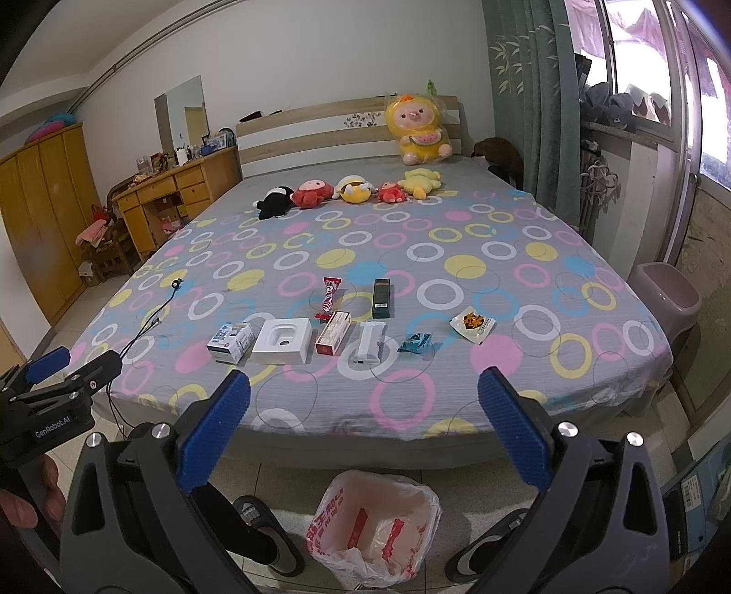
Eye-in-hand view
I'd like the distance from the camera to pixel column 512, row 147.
1.50 metres or so.
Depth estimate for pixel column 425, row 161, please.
Close to 1.67 metres.
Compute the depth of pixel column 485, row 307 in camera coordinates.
Pixel column 485, row 307 sits about 0.55 metres away.
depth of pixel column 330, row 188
Maybe 1.24 metres.
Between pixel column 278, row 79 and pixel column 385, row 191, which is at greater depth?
Pixel column 278, row 79 is deeper.
